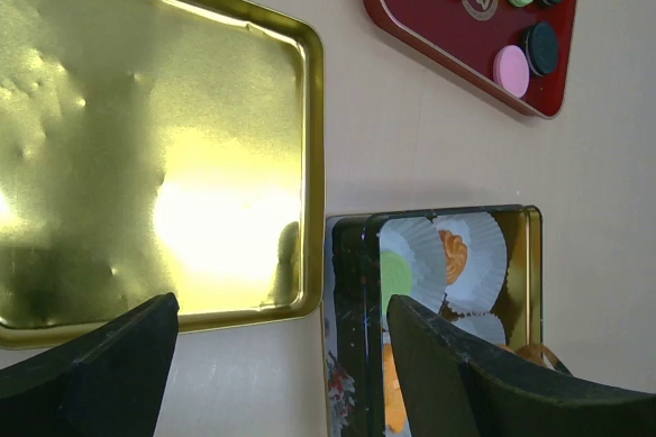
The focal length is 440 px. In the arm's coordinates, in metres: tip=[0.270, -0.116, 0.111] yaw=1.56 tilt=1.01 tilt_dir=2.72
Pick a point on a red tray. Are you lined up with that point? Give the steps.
Red tray: pixel (462, 35)
Where the gripper would land, going straight down: (186, 286)
Error right in the picture ≈ 0.218 m
Error up in the picture ≈ 0.187 m
Picture right, in the arm's axes = (cos(yaw), sin(yaw)) = (cos(1.56), sin(1.56)) = (0.011, 1.000)
Picture up, in the arm's axes = (-sin(yaw), cos(yaw)) = (-1.000, 0.011)
Move = error right × picture right + error up × picture up = 0.218 × (0.011, 1.000) + 0.187 × (-1.000, 0.011) = (-0.185, 0.220) m
Target = tip + move = (0.270, -0.116) + (-0.185, 0.220) = (0.085, 0.104) m
Distance to move = √((-0.185)² + 0.220²) = 0.287 m
Lined up (within 0.02 m)? 0.287 ≥ 0.02, so no
